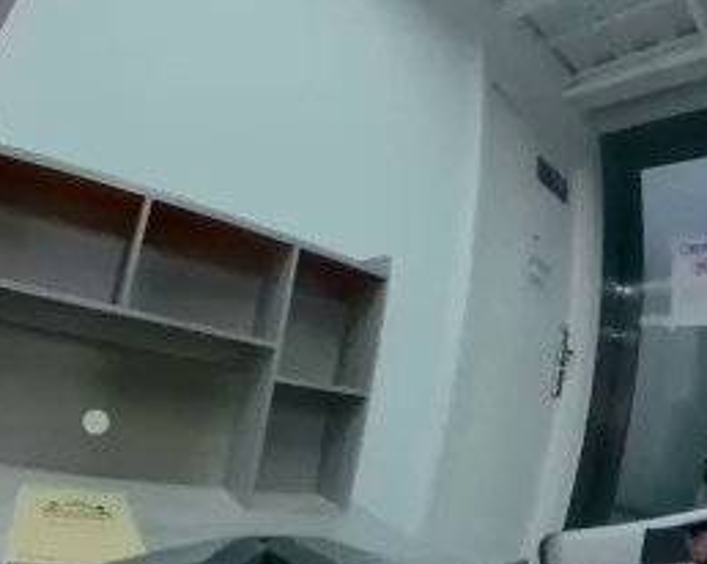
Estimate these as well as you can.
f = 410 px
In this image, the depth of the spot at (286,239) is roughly 81.7 cm.
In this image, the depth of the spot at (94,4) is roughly 70.4 cm.
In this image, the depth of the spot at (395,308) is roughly 113.4 cm.
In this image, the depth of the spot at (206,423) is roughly 77.7 cm.
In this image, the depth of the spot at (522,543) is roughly 160.5 cm.
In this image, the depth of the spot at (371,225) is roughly 109.7 cm.
